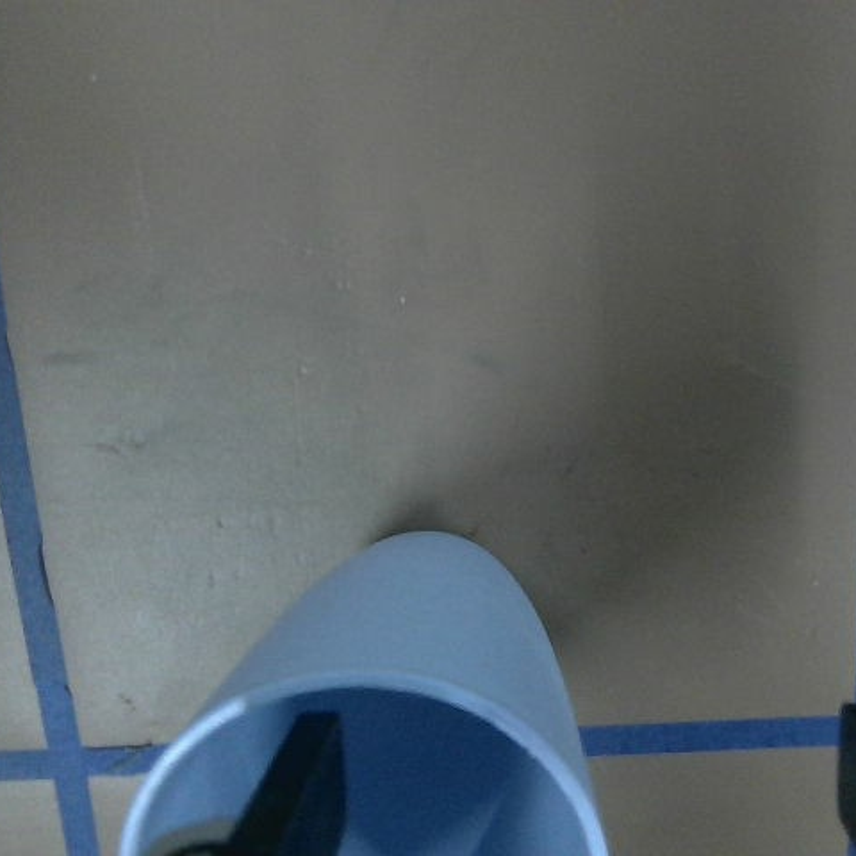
[request] where's the cup seen at 421,626 from the tool tip, lateral vertical and depth
A rough figure will do. Don't use digits.
[reply] Left three centimetres / up two centimetres / forward zero centimetres
